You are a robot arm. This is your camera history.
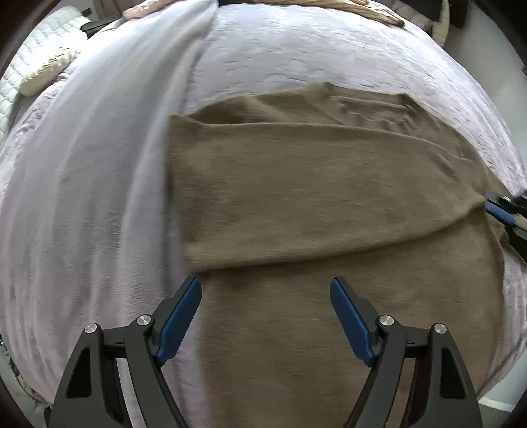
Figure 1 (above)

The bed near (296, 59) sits 27cm from the camera.
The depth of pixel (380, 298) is 17cm.
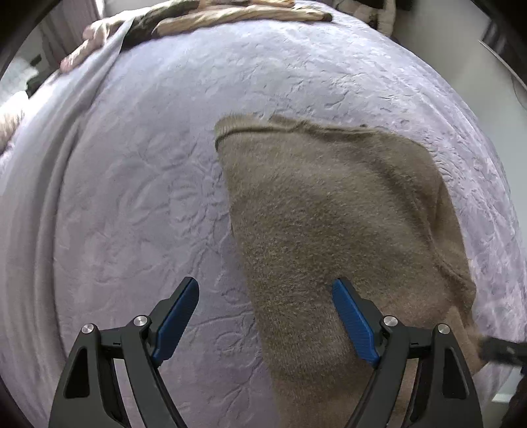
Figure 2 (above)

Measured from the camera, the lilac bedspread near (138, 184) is 15cm away.
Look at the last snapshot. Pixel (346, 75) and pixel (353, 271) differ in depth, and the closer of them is pixel (353, 271).
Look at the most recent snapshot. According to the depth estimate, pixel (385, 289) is 10cm from the camera.
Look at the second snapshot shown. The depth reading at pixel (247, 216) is 12cm.
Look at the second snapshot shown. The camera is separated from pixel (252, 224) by 12cm.
